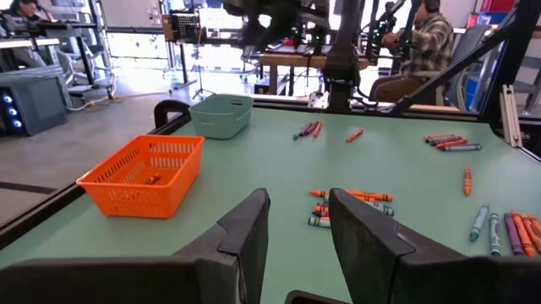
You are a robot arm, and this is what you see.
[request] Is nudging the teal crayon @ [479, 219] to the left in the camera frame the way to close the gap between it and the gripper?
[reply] yes
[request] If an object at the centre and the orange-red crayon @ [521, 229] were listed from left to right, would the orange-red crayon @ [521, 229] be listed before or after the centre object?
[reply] after
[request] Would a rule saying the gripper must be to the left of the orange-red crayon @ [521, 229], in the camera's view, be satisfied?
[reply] yes
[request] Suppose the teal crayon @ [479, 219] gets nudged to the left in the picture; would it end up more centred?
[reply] yes
